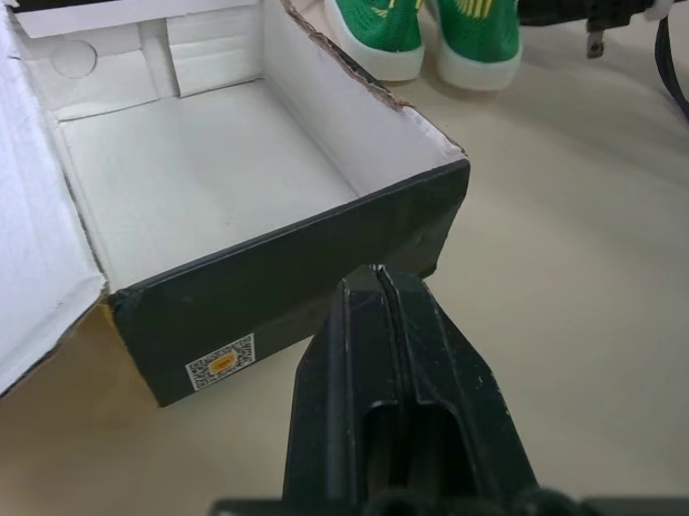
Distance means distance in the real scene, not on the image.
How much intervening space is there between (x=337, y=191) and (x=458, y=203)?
0.076 metres

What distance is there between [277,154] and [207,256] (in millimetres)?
129

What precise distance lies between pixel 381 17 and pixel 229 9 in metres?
0.092

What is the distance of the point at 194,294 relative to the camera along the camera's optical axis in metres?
0.118

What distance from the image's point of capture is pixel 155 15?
214 millimetres

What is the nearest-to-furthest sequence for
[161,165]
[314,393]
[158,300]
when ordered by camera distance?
[314,393] < [158,300] < [161,165]

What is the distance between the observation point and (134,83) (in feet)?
0.763

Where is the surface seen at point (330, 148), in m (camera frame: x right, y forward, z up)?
(-0.007, 0.230, 0.057)

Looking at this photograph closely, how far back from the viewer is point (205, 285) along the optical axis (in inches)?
4.64

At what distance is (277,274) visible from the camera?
5.07 inches

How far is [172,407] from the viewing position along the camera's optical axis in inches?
5.75

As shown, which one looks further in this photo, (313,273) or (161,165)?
(161,165)

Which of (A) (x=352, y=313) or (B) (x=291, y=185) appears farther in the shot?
(B) (x=291, y=185)

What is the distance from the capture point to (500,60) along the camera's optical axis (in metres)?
0.279

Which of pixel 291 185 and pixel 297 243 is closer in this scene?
pixel 297 243

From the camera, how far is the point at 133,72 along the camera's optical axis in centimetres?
22.8

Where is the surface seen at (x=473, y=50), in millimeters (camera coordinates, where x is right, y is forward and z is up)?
(82, 279, 132)

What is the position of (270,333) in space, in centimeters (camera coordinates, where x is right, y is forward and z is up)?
(-2.5, 14.9, -2.6)

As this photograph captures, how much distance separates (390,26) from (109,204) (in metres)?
0.190

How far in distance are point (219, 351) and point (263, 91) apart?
178mm

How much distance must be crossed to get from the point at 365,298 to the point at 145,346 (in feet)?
0.246

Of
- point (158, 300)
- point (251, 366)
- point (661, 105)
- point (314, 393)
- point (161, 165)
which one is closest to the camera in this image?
point (314, 393)

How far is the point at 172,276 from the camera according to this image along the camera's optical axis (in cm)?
10.9
